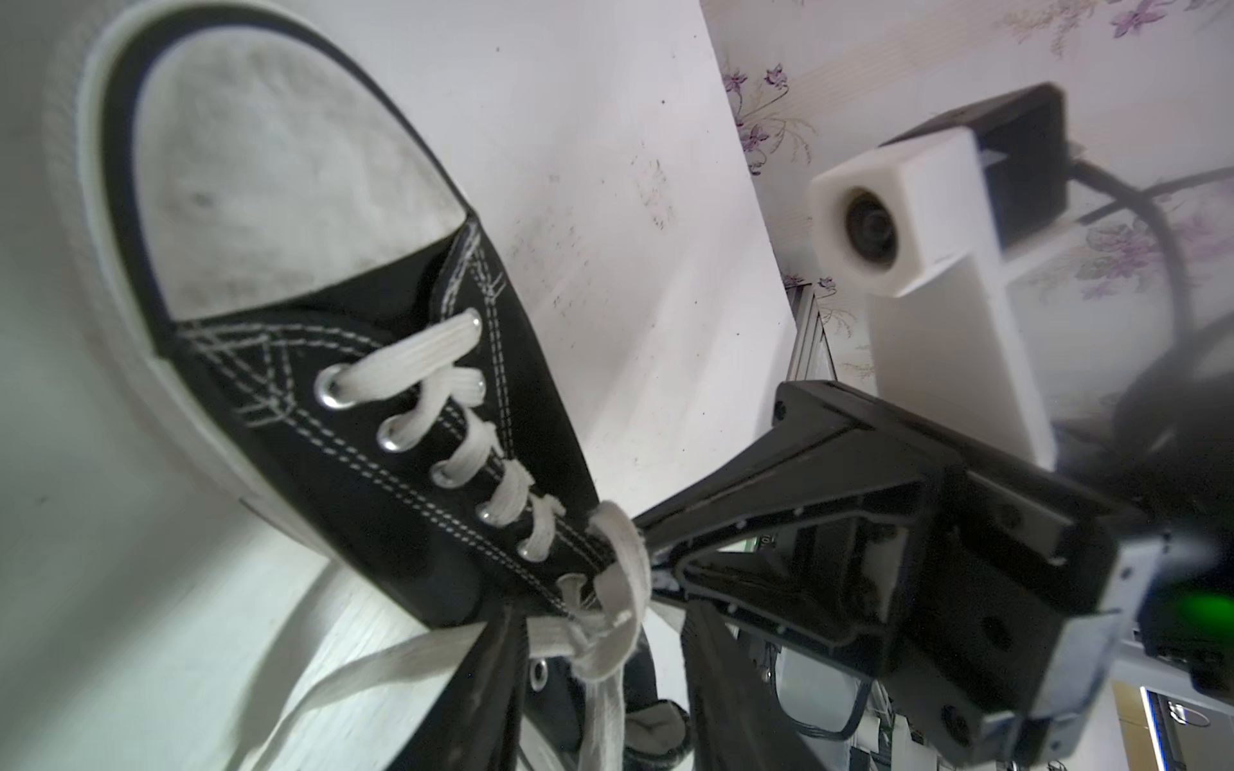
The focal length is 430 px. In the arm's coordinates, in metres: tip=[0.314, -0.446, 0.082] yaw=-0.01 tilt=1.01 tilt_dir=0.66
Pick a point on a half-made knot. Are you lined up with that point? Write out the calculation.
Half-made knot: at (617, 601)
Going straight down, the gripper lands at: (489, 579)
Offset right in the image ≈ 0.024 m
Offset up in the image ≈ -0.007 m
Image right, in the arm's axes = (cos(yaw), sin(yaw)) = (cos(-0.01), sin(-0.01)) = (1.000, -0.010)
Image up, in the arm's axes = (-sin(yaw), cos(yaw)) = (0.010, 1.000)
Move = offset right * image right + offset up * image up = 0.024 * (1.000, -0.010) + (-0.007) * (0.010, 1.000) = (0.024, -0.007) m
New position = tip + move = (0.314, -0.446) + (0.024, -0.007) = (0.338, -0.453) m
Distance to move = sqrt(0.024^2 + (-0.007)^2) = 0.025 m
Lined up (within 0.02 m)? 0.025 >= 0.02, so no
